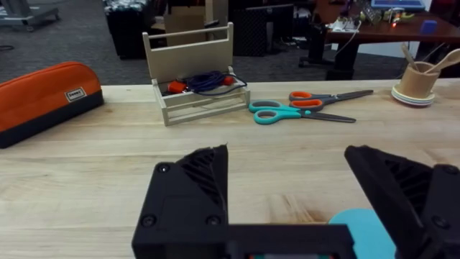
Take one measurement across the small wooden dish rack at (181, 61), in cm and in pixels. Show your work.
Real size ~ 18.3 cm
Opposite edges: (152, 80), (231, 62)
Size in the image = sqrt((231 - 152)**2 + (80 - 62)**2) = 81 px
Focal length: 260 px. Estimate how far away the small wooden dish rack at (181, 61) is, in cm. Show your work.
Distance from the camera = focal length * real size / size in the image = 260 * 18.3 / 81 = 58.7 cm
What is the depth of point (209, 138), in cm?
48.0
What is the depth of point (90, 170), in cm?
41.8
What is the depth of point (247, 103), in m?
0.557
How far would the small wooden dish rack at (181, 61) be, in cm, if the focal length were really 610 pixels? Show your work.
Distance from the camera = focal length * real size / size in the image = 610 * 18.3 / 81 = 137.8 cm
